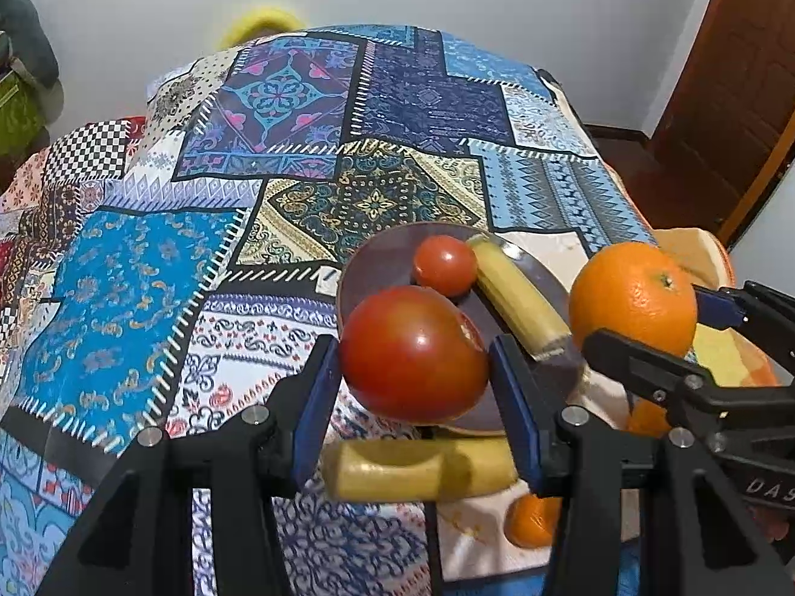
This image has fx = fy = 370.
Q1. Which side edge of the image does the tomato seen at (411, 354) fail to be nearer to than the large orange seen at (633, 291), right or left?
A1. right

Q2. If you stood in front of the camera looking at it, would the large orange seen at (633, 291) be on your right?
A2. no

